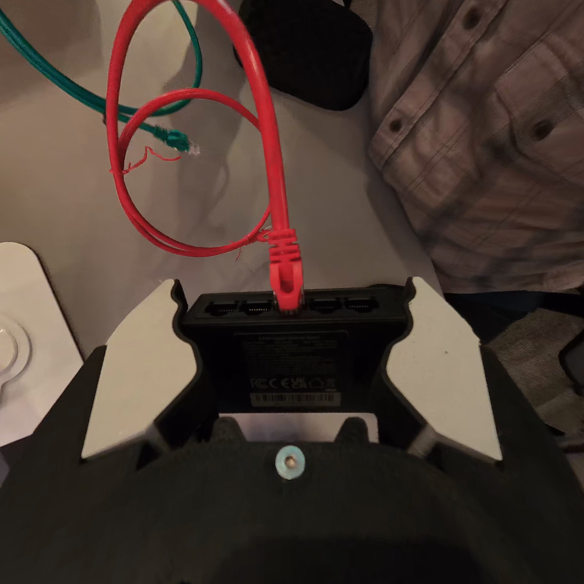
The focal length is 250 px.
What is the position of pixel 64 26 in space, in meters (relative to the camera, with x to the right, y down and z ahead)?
(-0.277, -0.322, 0.297)

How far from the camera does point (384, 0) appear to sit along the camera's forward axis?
9.14 inches

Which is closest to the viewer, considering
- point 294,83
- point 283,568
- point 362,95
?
point 283,568

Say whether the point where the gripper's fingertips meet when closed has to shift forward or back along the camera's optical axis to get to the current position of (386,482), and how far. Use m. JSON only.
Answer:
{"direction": "back", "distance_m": 0.096}

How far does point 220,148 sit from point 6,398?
0.41 meters

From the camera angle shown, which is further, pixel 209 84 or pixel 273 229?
pixel 209 84

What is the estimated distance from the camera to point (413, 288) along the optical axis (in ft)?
0.35

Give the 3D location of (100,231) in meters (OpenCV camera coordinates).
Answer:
(-0.242, -0.076, 0.309)

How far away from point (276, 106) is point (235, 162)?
0.10 m

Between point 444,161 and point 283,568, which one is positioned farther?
point 444,161

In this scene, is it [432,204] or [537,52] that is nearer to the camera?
[537,52]

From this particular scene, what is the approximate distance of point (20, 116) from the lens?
293 millimetres

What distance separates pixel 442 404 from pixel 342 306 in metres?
0.05

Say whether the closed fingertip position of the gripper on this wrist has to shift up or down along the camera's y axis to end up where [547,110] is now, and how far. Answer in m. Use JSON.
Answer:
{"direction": "up", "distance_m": 0.122}

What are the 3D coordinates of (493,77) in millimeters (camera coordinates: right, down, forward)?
(164, -174, 199)

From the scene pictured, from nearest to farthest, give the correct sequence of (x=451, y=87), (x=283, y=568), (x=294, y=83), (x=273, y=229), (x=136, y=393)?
(x=283, y=568) → (x=136, y=393) → (x=273, y=229) → (x=451, y=87) → (x=294, y=83)

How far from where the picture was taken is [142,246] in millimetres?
316

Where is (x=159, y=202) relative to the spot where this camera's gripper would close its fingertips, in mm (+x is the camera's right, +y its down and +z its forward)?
(-172, -106, 174)

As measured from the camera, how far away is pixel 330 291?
0.347ft

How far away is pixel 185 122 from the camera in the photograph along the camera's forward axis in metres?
0.32

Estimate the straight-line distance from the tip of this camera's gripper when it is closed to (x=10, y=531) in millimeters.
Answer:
123

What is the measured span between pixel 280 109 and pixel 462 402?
15.48 inches

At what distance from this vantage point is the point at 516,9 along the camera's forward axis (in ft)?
0.56

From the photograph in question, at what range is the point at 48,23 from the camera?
0.29m

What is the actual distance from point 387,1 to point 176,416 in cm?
36.6

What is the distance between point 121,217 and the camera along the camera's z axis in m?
0.31

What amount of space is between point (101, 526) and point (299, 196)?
34.9 centimetres
